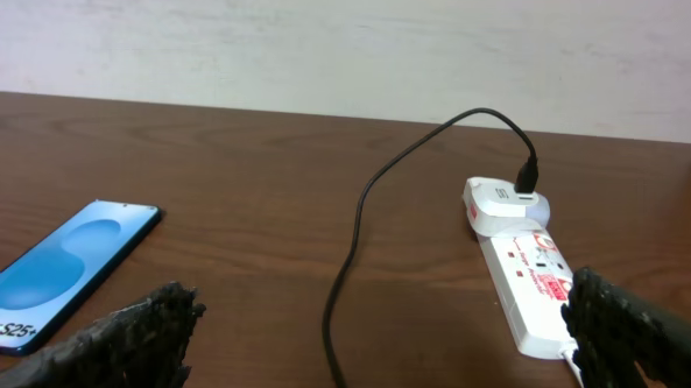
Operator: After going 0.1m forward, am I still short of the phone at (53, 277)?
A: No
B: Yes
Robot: B
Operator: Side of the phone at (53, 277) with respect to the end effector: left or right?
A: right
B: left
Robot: B
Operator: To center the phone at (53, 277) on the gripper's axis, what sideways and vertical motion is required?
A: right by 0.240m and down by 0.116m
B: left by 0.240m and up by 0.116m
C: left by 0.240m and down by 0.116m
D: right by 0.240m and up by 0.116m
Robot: C
